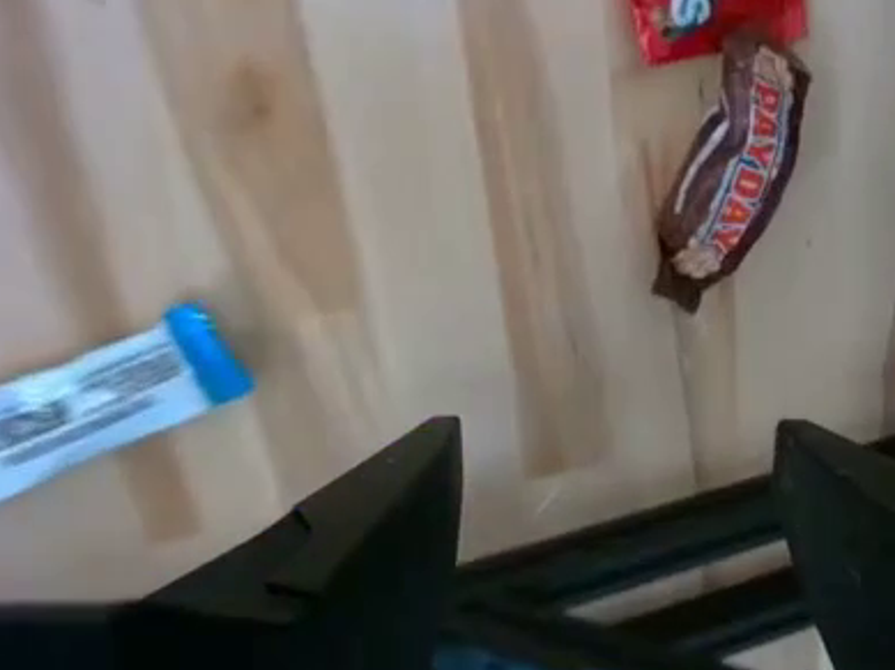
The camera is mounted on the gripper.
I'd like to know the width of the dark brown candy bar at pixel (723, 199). 33 mm.
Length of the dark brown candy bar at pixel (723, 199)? 90 mm.
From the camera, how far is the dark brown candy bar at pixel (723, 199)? 239 mm.
